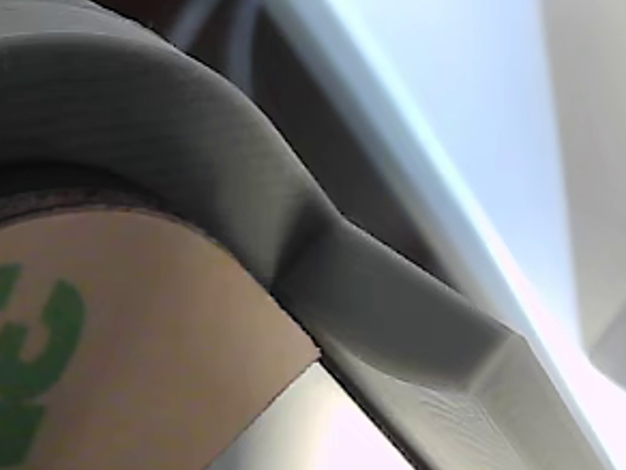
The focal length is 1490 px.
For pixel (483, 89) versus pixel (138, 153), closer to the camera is pixel (138, 153).
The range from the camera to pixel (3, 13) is 101 mm.
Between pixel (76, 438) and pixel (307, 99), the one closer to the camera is pixel (76, 438).
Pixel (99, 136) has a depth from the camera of 105 mm.
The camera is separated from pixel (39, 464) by 106 mm.
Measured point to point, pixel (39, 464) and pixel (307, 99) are 153 mm apart.
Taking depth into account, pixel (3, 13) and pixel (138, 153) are 15 mm apart.
